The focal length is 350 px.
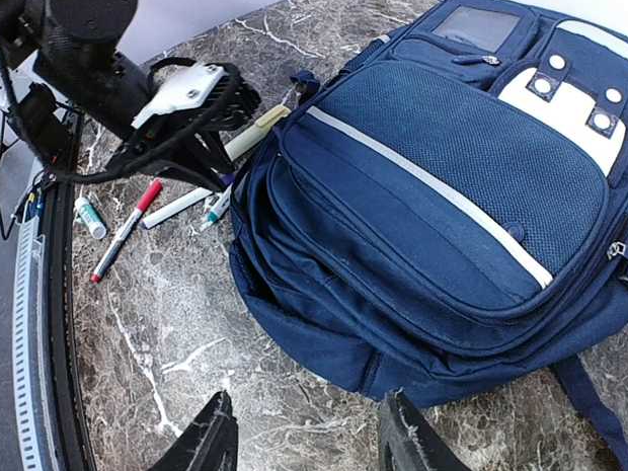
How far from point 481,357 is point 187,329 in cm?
24.5

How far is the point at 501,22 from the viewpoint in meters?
0.29

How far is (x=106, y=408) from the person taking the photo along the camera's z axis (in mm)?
267

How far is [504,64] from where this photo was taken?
0.844 feet

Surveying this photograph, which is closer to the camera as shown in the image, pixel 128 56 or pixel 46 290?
pixel 46 290

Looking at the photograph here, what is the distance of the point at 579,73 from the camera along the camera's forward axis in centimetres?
22.4

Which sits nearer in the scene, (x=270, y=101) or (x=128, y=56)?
(x=270, y=101)

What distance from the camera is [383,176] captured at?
229 mm

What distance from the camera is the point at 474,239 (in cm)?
19.3

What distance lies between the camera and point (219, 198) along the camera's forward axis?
36.7 centimetres

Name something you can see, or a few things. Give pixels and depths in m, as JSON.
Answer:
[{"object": "bag", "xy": [448, 198], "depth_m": 0.208}]

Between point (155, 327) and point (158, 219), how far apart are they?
12.3 cm

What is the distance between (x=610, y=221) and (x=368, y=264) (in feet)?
0.59

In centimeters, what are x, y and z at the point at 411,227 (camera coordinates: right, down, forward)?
(6.0, -0.5, 20.8)

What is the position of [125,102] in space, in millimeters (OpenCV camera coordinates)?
(-142, -101, 222)

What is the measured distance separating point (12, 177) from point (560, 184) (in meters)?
0.84

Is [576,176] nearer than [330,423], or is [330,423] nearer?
[576,176]

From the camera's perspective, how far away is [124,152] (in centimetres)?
22.0
